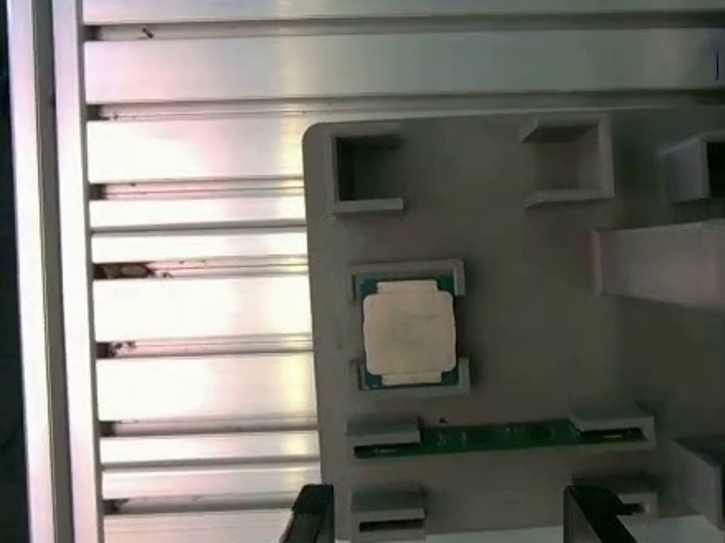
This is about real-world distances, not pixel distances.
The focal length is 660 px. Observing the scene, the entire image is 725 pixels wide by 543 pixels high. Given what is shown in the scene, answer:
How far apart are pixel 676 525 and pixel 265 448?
0.216m

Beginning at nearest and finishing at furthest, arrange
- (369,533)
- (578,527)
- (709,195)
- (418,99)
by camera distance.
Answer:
(578,527) < (709,195) < (369,533) < (418,99)

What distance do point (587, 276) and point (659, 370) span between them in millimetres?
60

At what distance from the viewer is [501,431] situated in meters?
0.319

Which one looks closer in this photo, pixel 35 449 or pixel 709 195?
pixel 709 195

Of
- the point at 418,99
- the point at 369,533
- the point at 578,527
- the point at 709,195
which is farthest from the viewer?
the point at 418,99

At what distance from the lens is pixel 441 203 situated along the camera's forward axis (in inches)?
12.58

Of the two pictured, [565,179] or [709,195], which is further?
[565,179]

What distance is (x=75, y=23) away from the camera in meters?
0.331

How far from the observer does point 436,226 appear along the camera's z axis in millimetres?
320

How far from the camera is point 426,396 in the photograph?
1.023 feet

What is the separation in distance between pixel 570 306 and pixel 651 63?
0.428 ft

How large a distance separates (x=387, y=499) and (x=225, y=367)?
103 millimetres

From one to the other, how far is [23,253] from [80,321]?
0.043m

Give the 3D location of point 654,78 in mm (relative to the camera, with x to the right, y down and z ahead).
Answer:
(148, -98, 319)

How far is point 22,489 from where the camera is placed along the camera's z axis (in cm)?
117.5

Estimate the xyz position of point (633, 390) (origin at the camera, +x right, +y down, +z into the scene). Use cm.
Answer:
(13.6, 6.0, 32.0)

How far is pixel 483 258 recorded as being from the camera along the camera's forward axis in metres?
0.320

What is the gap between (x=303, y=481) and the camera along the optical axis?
33.5 centimetres

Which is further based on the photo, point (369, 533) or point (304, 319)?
point (304, 319)

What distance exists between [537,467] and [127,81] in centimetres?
28.1

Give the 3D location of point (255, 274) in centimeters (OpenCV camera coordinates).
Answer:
(-5.3, 0.2, 33.2)

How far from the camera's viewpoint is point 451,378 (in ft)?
1.020
